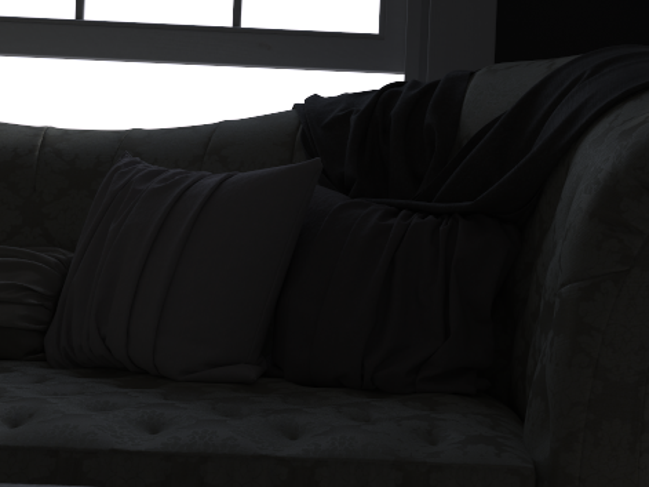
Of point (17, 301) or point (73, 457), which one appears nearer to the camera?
point (73, 457)

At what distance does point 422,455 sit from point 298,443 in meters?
0.19

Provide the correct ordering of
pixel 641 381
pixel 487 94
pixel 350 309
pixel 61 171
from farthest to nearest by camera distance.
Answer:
pixel 61 171 → pixel 487 94 → pixel 350 309 → pixel 641 381

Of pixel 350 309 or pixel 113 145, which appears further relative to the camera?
pixel 113 145

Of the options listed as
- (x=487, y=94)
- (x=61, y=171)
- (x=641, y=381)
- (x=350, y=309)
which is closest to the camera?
(x=641, y=381)

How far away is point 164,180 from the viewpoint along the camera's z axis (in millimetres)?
2502

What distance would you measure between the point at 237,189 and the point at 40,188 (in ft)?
1.99

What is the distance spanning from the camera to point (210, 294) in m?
2.32

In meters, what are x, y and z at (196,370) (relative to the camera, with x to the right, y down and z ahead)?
(-0.23, 0.23, 2.29)

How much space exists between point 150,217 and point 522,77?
2.63ft

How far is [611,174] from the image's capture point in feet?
5.70

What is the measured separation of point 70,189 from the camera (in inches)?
109

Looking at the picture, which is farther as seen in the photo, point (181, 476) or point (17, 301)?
point (17, 301)

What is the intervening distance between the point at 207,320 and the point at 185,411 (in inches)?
15.0

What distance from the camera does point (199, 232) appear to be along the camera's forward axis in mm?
2363

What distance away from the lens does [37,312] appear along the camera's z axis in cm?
258

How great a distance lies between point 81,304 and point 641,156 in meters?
1.21

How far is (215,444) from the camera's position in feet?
5.89

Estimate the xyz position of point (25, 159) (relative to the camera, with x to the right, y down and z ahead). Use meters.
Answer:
(-0.66, -0.19, 2.83)

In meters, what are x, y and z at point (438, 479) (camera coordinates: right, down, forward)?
(0.16, 0.34, 1.74)

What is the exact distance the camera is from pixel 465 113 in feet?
8.41

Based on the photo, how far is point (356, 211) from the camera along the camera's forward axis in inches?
95.6

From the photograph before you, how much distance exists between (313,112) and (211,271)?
0.60m
